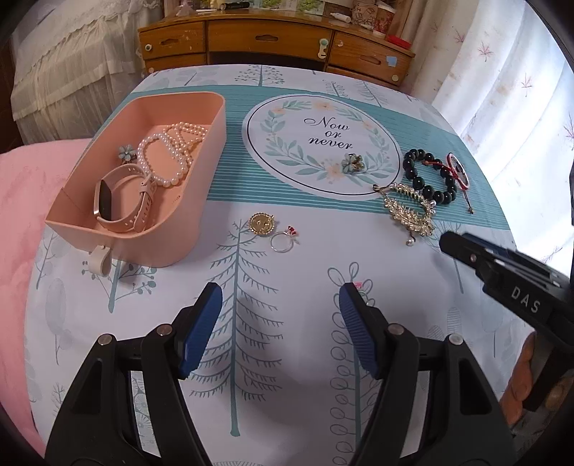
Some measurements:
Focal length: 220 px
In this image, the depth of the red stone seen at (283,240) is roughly 0.172 m.
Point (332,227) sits 0.183 m from the camera.
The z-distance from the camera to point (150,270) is 0.146 m.
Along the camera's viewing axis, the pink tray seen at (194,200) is 0.151 m out.
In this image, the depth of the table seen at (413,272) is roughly 0.170 m.
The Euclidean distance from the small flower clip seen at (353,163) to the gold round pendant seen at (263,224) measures 0.117 m.
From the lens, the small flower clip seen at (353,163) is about 0.215 m away.
